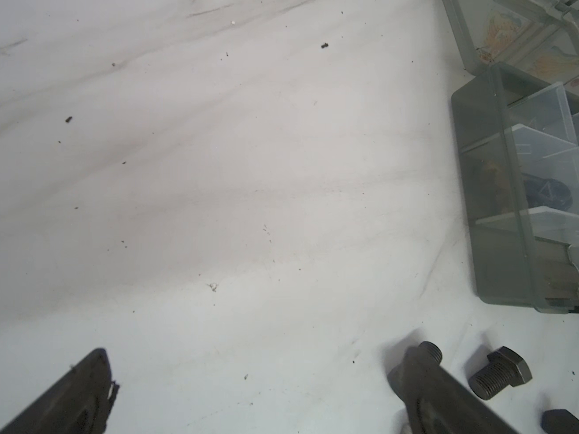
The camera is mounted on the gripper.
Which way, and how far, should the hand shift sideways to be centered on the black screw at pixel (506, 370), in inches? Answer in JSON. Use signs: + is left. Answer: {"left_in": -7.2}
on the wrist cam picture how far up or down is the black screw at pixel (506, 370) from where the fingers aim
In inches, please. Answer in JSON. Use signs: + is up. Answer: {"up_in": -4.6}
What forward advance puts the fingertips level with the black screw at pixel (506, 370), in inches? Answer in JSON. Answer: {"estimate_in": 3.1}
